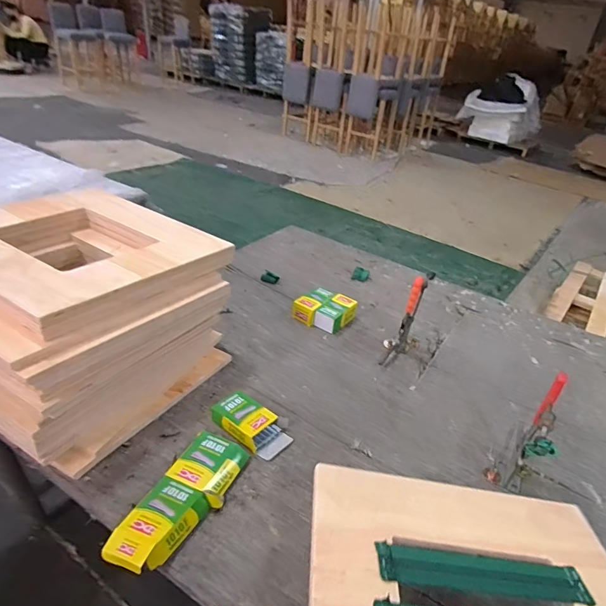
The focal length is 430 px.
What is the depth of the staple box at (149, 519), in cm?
65.3
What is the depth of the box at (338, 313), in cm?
118.3
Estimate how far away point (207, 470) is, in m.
0.739
